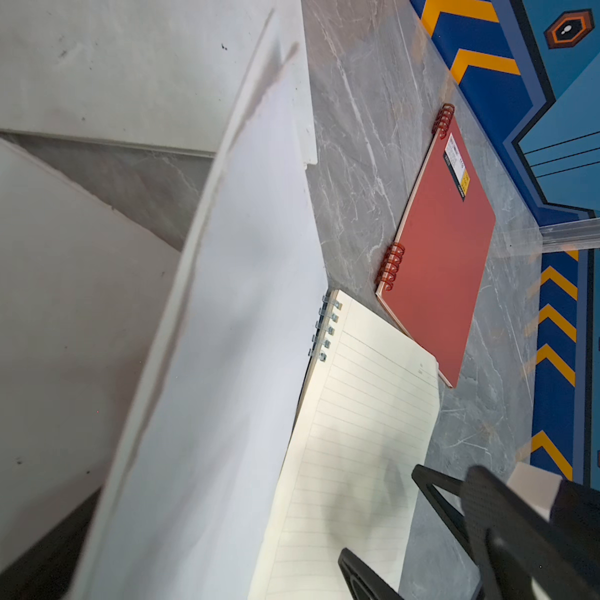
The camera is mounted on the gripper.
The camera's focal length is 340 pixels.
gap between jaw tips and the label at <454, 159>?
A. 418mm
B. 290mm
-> A. 418mm
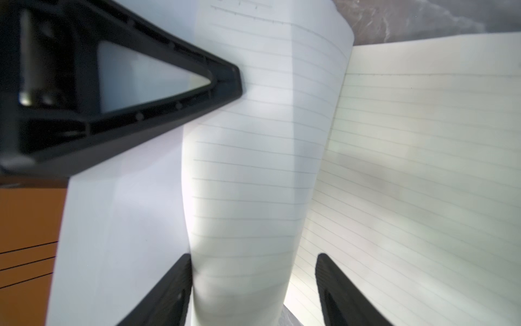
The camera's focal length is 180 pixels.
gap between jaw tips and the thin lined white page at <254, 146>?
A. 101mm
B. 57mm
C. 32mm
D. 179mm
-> B. 57mm
